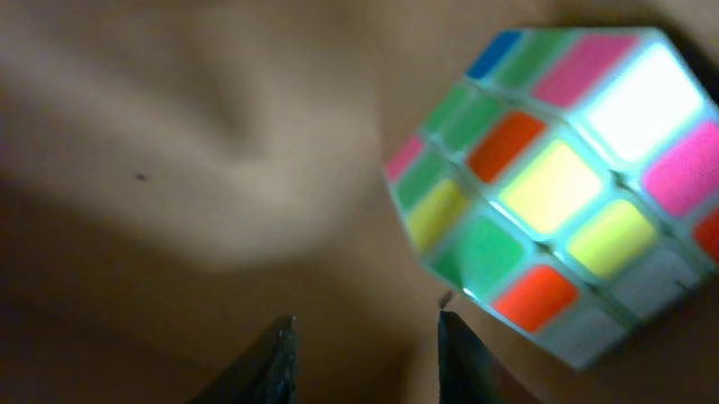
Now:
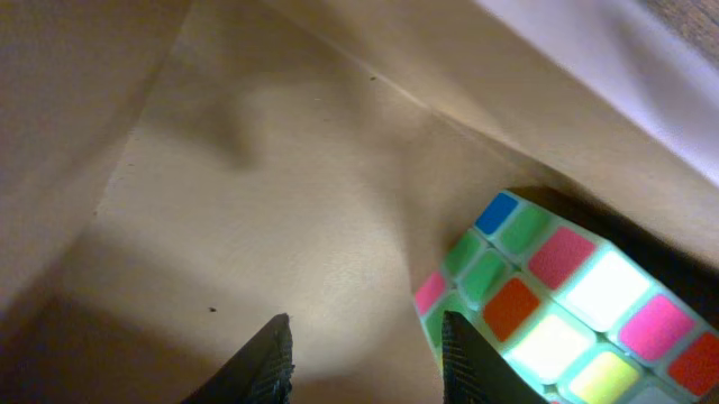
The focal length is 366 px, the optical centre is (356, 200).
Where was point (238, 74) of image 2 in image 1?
out of view
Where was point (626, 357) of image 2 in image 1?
[644, 209]
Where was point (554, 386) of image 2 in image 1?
[547, 245]
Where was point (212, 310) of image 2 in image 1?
[140, 177]
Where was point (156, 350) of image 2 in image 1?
[80, 226]
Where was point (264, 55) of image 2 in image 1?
out of view
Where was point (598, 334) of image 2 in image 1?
[614, 176]
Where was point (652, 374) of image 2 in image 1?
[671, 234]
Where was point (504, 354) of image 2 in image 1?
[490, 202]
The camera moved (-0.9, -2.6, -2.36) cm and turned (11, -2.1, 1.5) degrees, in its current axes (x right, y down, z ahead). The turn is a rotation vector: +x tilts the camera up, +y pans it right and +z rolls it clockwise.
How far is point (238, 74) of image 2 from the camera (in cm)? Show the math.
Same point in image 1: out of view, so can't triangulate
Estimated depth ≈ 12.5 cm
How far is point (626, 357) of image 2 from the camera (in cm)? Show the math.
Same point in image 1: (644, 209)
Lens distortion: small
Corrected for the turn = (644, 209) rotated by (-11, 2.1, -1.5) degrees = (674, 274)
Shift in y = 274 - 357 = -83 px
Pixels from centre = 274 - 200 = 74 px
Depth = (focal length · move down - pixels from centre · move ahead) / shift = (366 · (-2.6) - 74 · (-2.36)) / (-83) = (-951.6 - (-174.64)) / (-83) = -776.96 / (-83) = 9.4 cm
